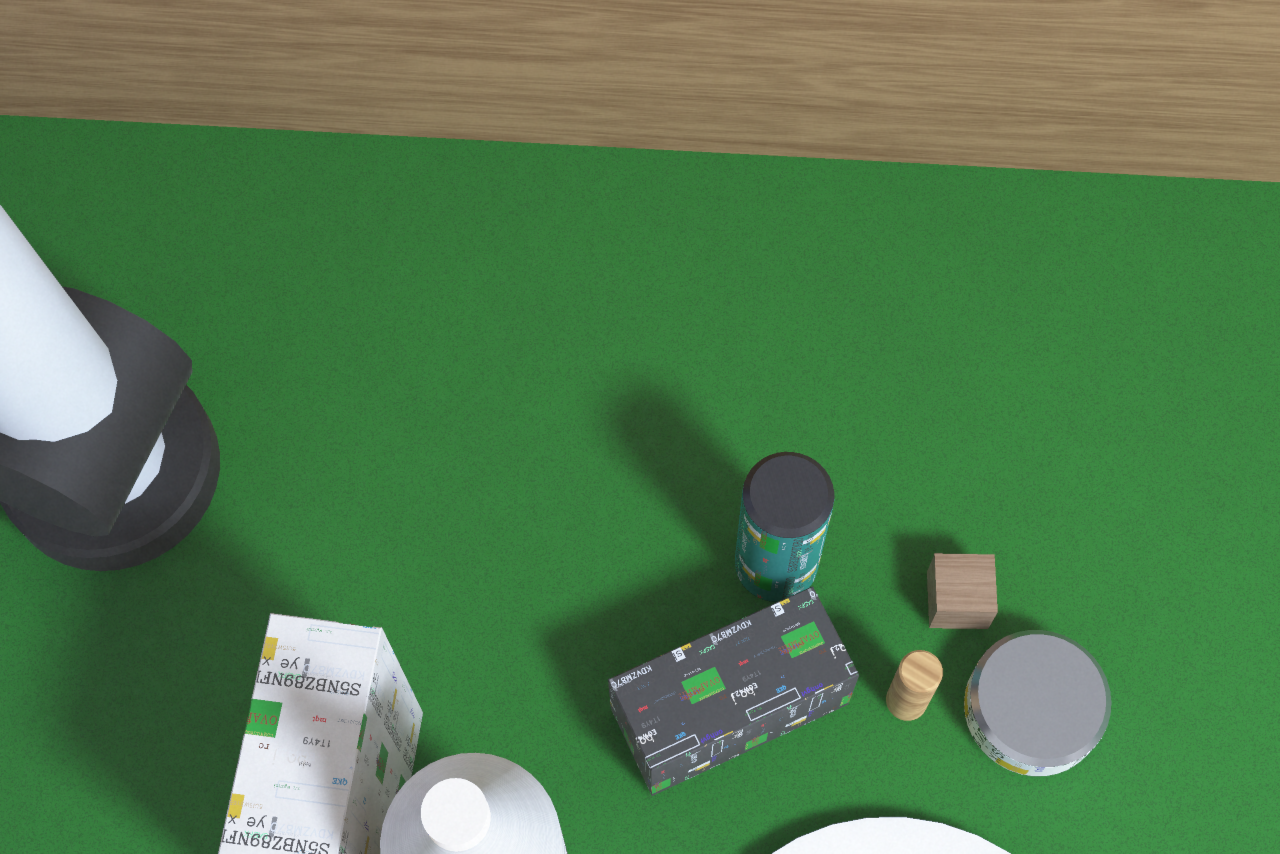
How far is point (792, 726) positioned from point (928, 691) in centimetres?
9.6

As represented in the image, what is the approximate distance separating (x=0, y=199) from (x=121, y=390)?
0.932ft

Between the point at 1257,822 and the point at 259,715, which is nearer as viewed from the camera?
the point at 259,715

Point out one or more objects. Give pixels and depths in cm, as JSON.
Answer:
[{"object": "can", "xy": [1037, 703], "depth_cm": 115.2}]

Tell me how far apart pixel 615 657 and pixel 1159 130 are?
503 mm

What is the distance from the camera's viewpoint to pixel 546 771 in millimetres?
1175

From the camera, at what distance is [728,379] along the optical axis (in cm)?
127.3

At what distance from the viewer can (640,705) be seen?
111.6 centimetres

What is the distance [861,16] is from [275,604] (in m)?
0.521

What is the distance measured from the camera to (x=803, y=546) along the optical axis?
1113mm

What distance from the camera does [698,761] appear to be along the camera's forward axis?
3.731 feet

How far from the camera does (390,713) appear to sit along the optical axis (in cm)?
107.3

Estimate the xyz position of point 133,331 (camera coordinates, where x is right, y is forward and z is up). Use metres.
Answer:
(-0.300, 1.131, 0.057)

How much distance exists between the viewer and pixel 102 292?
1.302 m

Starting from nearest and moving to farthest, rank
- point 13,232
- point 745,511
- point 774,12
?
point 13,232
point 745,511
point 774,12

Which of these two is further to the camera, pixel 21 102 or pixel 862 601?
pixel 21 102

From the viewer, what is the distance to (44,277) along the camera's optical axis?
3.343 feet

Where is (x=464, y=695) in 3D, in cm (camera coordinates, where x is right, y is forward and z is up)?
(-11.0, 119.4, -16.8)
